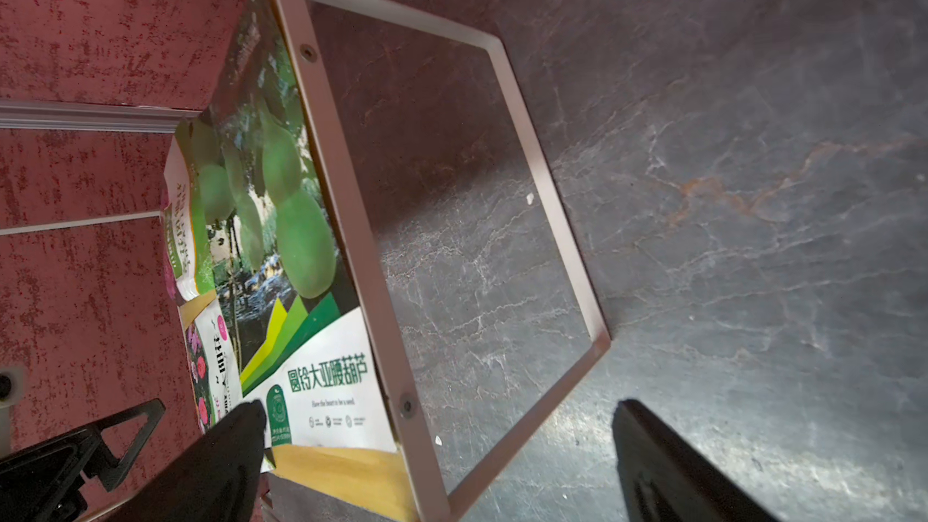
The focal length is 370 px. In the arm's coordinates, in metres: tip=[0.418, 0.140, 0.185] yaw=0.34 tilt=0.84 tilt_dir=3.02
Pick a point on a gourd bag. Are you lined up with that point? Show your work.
Gourd bag: at (284, 234)
Going straight down, the gripper lands at: (642, 282)
Gap right in the picture ≈ -0.088 m
Gap up in the picture ≈ 0.035 m
Picture right, in the arm's axes = (cos(yaw), sin(yaw)) = (cos(0.34), sin(0.34)) = (0.943, 0.333)
Picture up, in the arm's axes = (-sin(yaw), cos(yaw)) = (-0.333, 0.943)
Move = gap right · picture right + gap up · picture up = -0.088 · (0.943, 0.333) + 0.035 · (-0.333, 0.943) = (-0.095, 0.004) m
New position = tip + move = (0.418, 0.140) + (-0.095, 0.004) = (0.323, 0.144) m
Distance to move = √((-0.095)² + 0.004²) = 0.095 m
Lined up (within 0.02 m)? 0.095 ≥ 0.02, so no
